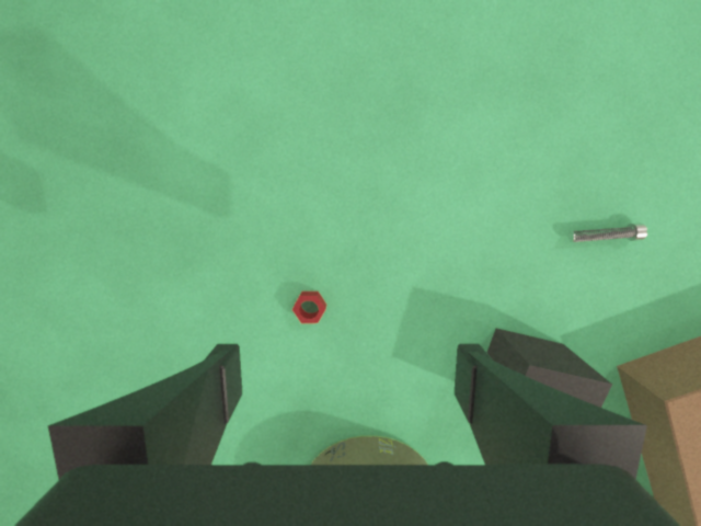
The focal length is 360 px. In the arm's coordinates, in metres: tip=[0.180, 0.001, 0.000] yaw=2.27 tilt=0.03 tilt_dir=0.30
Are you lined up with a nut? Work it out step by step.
Nut: pixel (307, 316)
Going straight down, the gripper lands at: (350, 294)
Offset right in the image ≈ -0.024 m
Offset up in the image ≈ -0.011 m
Image right, in the arm's axes = (cos(yaw), sin(yaw)) = (cos(2.27), sin(2.27)) = (-0.644, 0.765)
Image up, in the arm's axes = (-sin(yaw), cos(yaw)) = (-0.765, -0.644)
Move = offset right · image right + offset up · image up = -0.024 · (-0.644, 0.765) + (-0.011) · (-0.765, -0.644) = (0.024, -0.011) m
New position = tip + move = (0.180, 0.001) + (0.024, -0.011) = (0.204, -0.010) m
Length of the move = √(0.024² + (-0.011)²) = 0.026 m
Lined up (within 0.02 m)? 0.026 ≥ 0.02, so no
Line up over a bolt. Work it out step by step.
Bolt: pixel (610, 233)
Going straight down, the gripper lands at: (350, 294)
Offset right in the image ≈ 0.133 m
Offset up in the image ≈ 0.036 m
Image right, in the arm's axes = (cos(yaw), sin(yaw)) = (cos(2.27), sin(2.27)) = (-0.644, 0.765)
Image up, in the arm's axes = (-sin(yaw), cos(yaw)) = (-0.765, -0.644)
Move = offset right · image right + offset up · image up = 0.133 · (-0.644, 0.765) + 0.036 · (-0.765, -0.644) = (-0.113, 0.079) m
New position = tip + move = (0.180, 0.001) + (-0.113, 0.079) = (0.067, 0.080) m
Length of the move = √((-0.113)² + 0.079²) = 0.138 m
Lined up before moving (within 0.02 m)? 0.138 ≥ 0.02, so no
